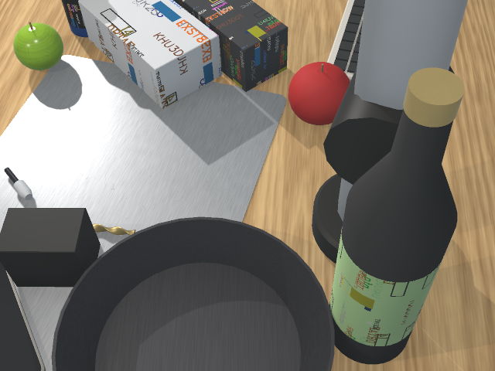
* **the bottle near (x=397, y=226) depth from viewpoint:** 39.5 centimeters
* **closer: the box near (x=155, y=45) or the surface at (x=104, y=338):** the surface at (x=104, y=338)
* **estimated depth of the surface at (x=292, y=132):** 72.6 centimeters
